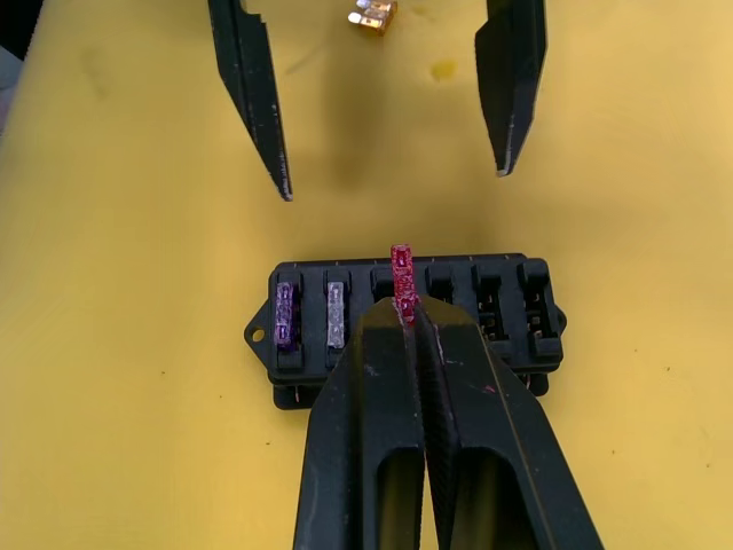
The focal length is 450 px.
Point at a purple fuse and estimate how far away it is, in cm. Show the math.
Position in the image: (286, 289)
Opposite edges: (285, 282), (285, 348)
Size in pixels = 348 − 282 = 66 px
Actual size ≈ 2.0 cm
Distance from the camera = focal length × actual size ÷ size in pixels = 450 × 2.0 ÷ 66 = 13.6 cm
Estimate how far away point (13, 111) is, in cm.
18.7
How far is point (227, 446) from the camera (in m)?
0.150
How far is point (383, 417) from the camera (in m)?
0.061
